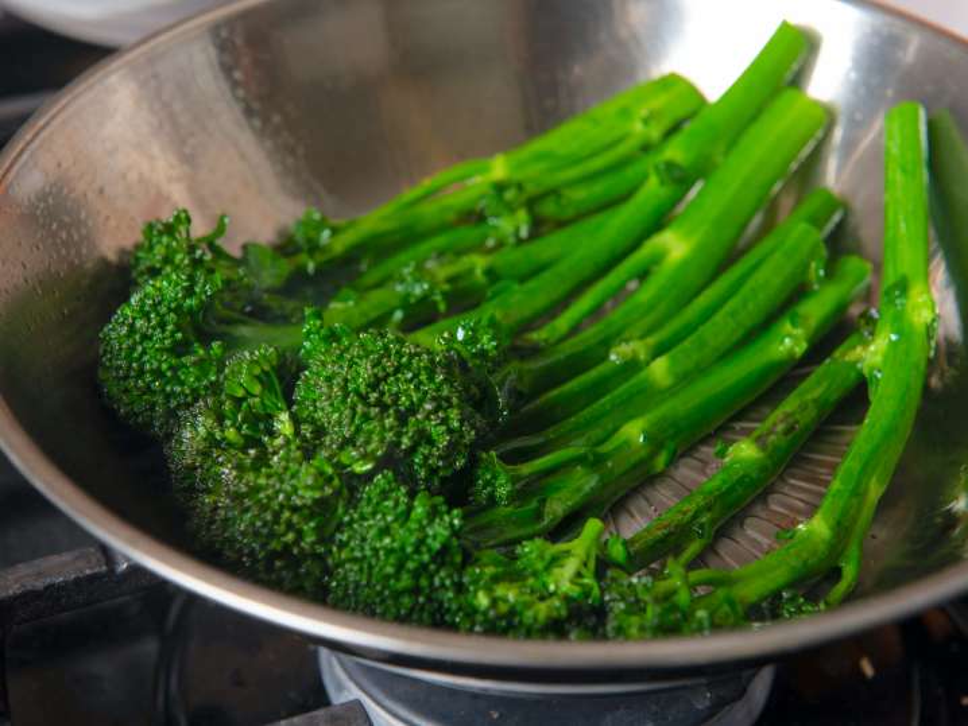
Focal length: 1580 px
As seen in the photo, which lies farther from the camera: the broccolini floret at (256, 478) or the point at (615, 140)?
The point at (615, 140).
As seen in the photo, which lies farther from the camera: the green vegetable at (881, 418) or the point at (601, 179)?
The point at (601, 179).
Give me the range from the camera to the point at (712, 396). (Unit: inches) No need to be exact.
16 inches.
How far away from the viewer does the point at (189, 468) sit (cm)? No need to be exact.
36 centimeters.
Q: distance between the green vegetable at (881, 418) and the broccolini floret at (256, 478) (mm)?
152 millimeters.
